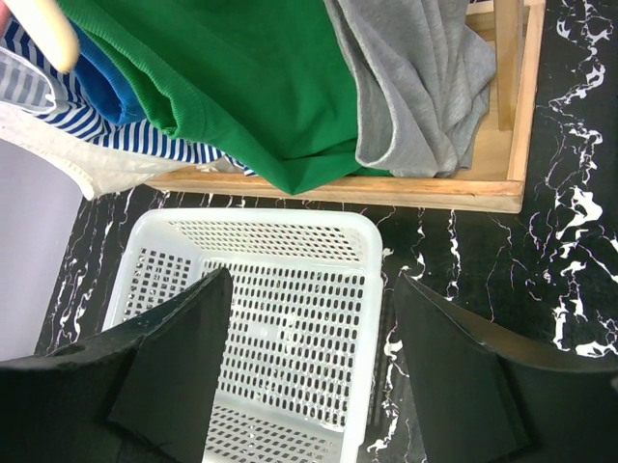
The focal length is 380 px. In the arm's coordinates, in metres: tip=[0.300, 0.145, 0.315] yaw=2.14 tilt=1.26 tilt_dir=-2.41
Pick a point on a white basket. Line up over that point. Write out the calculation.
White basket: pixel (293, 395)
Spot straight below the gripper: (437, 341)
Gap right in the image ≈ -0.174 m
Gap up in the image ≈ -0.056 m
Image right, in the arm's axes = (cos(yaw), sin(yaw)) = (cos(2.14), sin(2.14)) = (-0.539, 0.842)
Image up, in the arm's axes = (-sin(yaw), cos(yaw)) = (-0.842, -0.539)
Move = gap right · image right + gap up · image up = -0.174 · (-0.539, 0.842) + (-0.056) · (-0.842, -0.539) = (0.141, -0.116) m
Goal = tip + move = (0.300, 0.145) + (0.141, -0.116) = (0.441, 0.029) m
Length of the move = √(0.141² + (-0.116)²) = 0.183 m
Lined up to begin with (within 0.02 m)? 0.183 ≥ 0.02, so no
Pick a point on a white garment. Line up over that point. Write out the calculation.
White garment: pixel (99, 169)
Spot straight below the gripper: (437, 341)
Gap right in the image ≈ -0.341 m
Gap up in the image ≈ 0.202 m
Image right, in the arm's axes = (cos(yaw), sin(yaw)) = (cos(2.14), sin(2.14)) = (-0.539, 0.842)
Image up, in the arm's axes = (-sin(yaw), cos(yaw)) = (-0.842, -0.539)
Move = gap right · image right + gap up · image up = -0.341 · (-0.539, 0.842) + 0.202 · (-0.842, -0.539) = (0.014, -0.396) m
Goal = tip + move = (0.300, 0.145) + (0.014, -0.396) = (0.314, -0.251) m
Length of the move = √(0.014² + (-0.396)²) = 0.396 m
Lined up to begin with (within 0.02 m)? 0.396 ≥ 0.02, so no
